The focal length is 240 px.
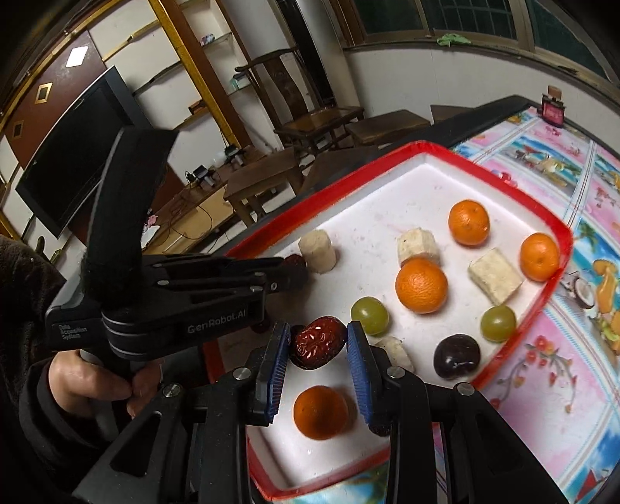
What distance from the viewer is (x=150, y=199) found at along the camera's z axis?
0.269ft

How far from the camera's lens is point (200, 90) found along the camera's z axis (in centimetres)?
122.3

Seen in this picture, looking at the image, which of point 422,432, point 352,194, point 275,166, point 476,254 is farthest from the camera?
point 275,166

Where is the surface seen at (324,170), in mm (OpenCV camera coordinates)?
(29, -357, 831)

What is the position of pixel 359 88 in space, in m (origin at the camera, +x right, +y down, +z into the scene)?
(0.356, -1.465, 1.539)

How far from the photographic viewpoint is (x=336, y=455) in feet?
0.38

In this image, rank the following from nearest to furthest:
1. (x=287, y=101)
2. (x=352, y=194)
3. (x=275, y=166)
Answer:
(x=352, y=194)
(x=275, y=166)
(x=287, y=101)

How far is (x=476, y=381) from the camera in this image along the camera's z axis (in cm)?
10.2

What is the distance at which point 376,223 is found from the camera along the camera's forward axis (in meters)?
0.22

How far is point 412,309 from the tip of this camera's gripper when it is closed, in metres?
0.06

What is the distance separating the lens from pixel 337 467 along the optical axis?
0.357 feet

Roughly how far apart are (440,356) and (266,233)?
0.18m

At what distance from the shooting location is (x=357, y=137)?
3.130ft

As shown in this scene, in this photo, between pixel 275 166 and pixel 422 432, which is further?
pixel 275 166

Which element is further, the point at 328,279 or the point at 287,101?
the point at 287,101

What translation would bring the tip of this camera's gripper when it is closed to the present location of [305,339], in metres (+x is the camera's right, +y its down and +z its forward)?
(-0.006, -0.001, -0.017)

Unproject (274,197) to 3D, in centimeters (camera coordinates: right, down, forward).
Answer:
(-30.9, -50.7, 168.0)

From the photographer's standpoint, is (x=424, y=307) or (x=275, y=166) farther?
(x=275, y=166)

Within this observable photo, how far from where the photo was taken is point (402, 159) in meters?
0.24

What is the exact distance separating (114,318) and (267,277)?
10.2cm

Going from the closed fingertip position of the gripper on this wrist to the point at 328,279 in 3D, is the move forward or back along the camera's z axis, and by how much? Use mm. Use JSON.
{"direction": "forward", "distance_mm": 67}

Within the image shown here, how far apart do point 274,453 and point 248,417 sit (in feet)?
0.32

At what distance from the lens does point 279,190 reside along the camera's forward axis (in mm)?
1709

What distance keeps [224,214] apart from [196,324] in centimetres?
159.5

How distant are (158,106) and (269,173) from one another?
122.7cm

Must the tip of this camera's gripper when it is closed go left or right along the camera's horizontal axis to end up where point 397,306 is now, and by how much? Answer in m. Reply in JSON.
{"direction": "right", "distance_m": 0.057}
